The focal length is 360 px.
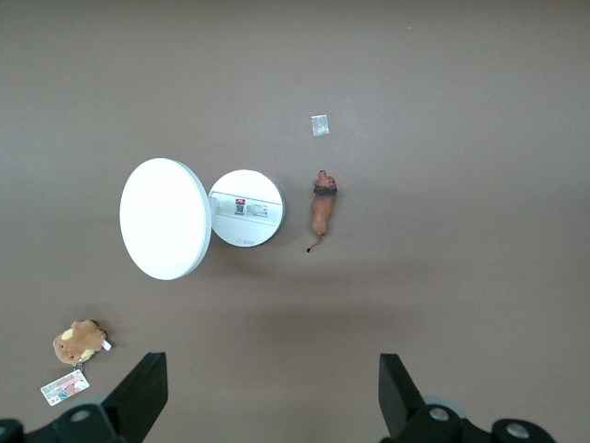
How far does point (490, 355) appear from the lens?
0.568 meters

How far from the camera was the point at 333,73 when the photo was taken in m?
0.549

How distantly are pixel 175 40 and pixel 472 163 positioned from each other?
1.628ft

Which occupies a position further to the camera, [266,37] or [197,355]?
[197,355]

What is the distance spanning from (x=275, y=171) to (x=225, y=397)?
392 millimetres

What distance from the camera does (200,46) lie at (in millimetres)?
561

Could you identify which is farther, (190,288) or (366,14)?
(190,288)

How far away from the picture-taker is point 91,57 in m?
0.577

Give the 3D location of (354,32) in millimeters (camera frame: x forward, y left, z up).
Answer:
(541, -89, 284)

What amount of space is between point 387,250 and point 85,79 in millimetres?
557

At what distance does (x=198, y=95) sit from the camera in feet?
1.865

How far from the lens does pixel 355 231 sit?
56.8cm

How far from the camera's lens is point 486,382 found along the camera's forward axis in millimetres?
572

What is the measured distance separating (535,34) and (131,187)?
58.7 centimetres

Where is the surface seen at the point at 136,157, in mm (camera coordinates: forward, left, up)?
(586, 257, 104)

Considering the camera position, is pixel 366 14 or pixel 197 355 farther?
pixel 197 355

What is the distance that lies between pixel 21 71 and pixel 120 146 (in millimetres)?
203

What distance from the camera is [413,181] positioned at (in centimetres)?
55.4

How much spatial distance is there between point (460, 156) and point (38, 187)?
686 mm

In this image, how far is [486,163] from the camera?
54.3 centimetres

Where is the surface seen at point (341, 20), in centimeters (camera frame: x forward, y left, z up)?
(54.1, -7.1, 30.1)
